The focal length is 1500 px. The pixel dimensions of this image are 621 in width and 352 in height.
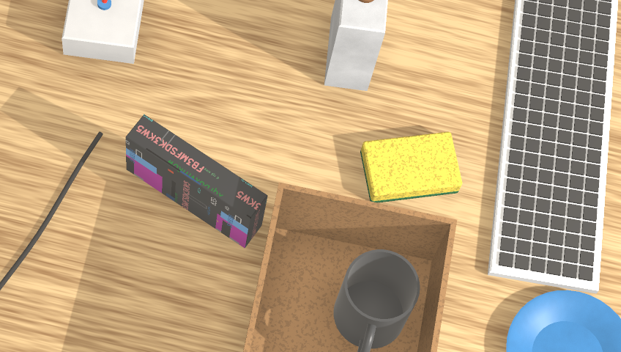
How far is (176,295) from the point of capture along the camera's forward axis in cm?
170.0

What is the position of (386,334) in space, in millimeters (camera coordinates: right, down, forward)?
(84, 174, 1649)

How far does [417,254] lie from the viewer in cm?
173.6

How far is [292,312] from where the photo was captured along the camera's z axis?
1703 mm

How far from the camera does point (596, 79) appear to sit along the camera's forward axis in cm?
185.2

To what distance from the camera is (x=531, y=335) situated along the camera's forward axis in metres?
1.718

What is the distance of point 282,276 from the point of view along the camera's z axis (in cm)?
171.9

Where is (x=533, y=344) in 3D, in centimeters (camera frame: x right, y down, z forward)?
(25.6, 19.3, 171.7)

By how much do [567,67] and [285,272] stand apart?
0.443 metres

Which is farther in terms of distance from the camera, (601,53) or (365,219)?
(601,53)

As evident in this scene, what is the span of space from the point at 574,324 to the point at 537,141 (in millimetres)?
228

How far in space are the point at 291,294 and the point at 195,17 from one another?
37.6cm

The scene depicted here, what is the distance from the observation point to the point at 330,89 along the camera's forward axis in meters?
1.825

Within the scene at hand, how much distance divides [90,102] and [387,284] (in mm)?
416

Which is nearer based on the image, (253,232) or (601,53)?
(253,232)

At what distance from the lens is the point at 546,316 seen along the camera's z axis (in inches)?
68.00

